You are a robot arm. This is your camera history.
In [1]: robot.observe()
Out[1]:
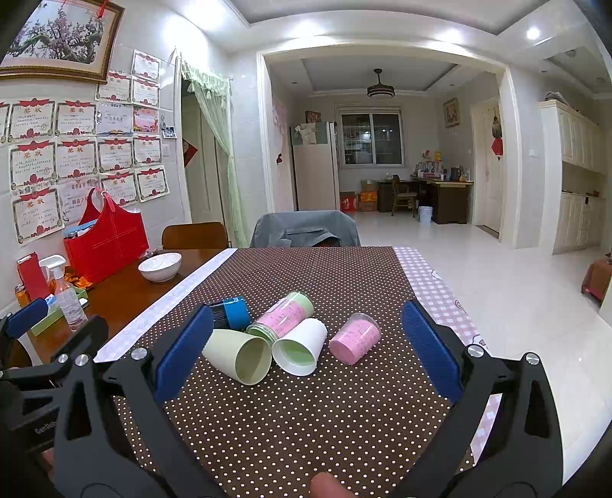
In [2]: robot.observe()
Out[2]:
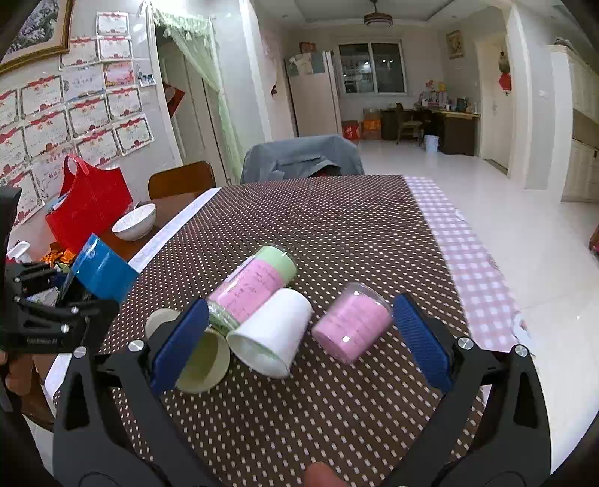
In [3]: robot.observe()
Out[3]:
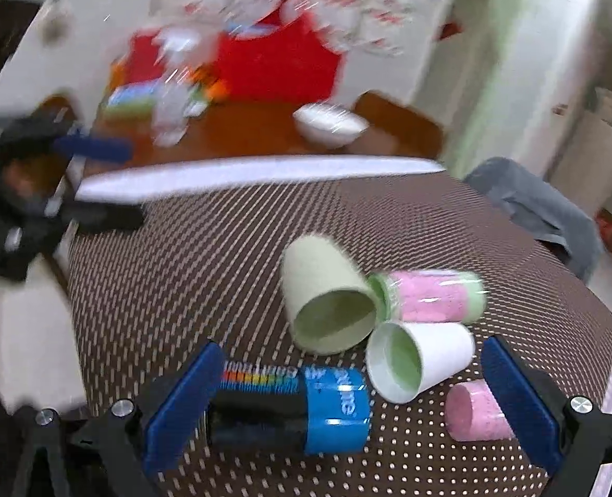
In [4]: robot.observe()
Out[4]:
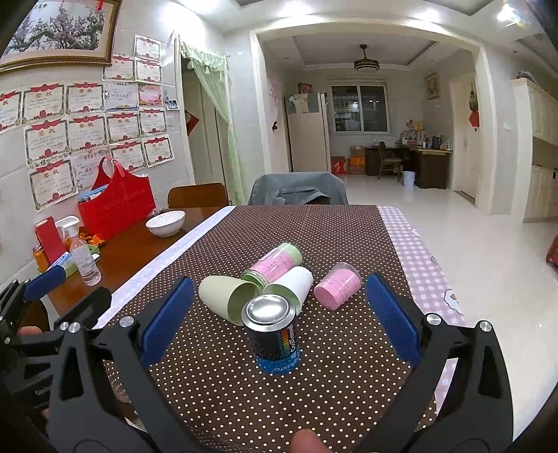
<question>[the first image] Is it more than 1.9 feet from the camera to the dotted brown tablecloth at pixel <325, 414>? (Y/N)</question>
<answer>N</answer>
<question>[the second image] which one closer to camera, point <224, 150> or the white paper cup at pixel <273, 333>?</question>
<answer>the white paper cup at pixel <273, 333></answer>
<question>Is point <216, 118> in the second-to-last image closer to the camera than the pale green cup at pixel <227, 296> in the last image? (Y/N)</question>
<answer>N</answer>
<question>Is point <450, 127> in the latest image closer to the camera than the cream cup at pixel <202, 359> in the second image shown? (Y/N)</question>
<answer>N</answer>
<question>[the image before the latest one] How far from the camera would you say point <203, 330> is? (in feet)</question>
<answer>1 foot</answer>
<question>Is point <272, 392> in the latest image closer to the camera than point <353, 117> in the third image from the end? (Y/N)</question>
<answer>Y</answer>
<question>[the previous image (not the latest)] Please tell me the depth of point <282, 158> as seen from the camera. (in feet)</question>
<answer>2 feet</answer>
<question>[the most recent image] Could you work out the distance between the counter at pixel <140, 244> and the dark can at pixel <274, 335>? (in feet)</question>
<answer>2 feet</answer>
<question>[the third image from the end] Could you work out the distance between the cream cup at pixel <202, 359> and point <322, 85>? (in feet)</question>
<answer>12 feet</answer>
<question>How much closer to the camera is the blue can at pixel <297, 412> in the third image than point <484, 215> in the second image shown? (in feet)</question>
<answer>5 feet</answer>
